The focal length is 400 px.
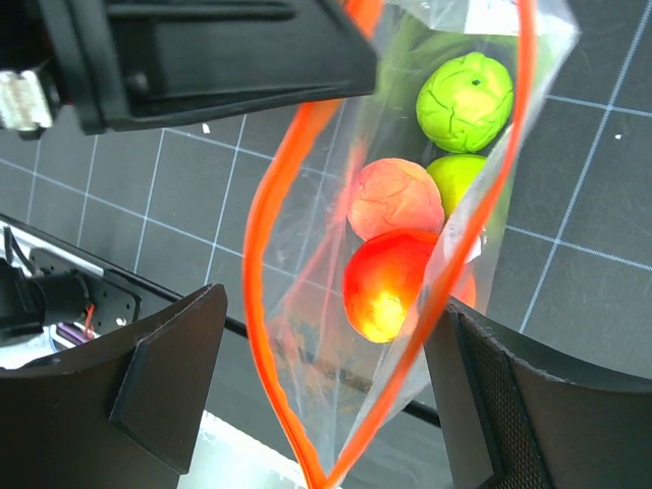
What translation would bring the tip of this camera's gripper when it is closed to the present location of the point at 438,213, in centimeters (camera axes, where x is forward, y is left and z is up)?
(11.1, -7.5, 3.8)

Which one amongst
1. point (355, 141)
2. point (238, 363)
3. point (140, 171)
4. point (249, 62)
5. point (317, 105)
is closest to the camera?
point (249, 62)

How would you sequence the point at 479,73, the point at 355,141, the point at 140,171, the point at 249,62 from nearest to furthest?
the point at 249,62
the point at 479,73
the point at 355,141
the point at 140,171

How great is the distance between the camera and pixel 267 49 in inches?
4.13

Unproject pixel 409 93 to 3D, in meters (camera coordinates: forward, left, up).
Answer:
(0.354, -0.072, 0.134)

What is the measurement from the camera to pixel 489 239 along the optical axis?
34.1cm

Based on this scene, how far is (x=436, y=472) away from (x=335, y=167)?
0.991ft

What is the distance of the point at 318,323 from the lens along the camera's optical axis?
40.1 centimetres

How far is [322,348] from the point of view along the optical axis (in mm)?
401

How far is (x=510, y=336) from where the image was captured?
100mm

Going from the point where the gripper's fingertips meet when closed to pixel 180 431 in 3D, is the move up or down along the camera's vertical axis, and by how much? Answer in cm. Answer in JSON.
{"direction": "down", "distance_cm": 3.2}

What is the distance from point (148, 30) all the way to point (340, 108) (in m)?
0.303

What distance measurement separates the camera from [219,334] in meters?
0.141

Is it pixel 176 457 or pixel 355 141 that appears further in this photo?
pixel 355 141

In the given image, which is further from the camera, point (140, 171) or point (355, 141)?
point (140, 171)

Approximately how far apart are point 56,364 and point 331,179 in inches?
13.23

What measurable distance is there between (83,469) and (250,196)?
366mm

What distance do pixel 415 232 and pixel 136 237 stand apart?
1.251ft

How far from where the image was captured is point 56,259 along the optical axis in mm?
527

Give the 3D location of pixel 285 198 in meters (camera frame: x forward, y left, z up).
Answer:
(0.406, 0.042, 0.047)

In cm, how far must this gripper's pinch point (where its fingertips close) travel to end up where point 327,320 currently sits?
25.5

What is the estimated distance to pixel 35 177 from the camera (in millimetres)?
544

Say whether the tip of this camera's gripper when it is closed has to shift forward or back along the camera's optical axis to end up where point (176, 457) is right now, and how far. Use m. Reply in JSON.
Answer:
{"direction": "back", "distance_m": 0.044}

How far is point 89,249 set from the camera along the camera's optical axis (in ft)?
1.691

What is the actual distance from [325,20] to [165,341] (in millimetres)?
94

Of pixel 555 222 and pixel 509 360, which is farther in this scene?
pixel 555 222

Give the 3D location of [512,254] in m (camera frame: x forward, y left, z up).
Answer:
(0.335, -0.156, -0.009)
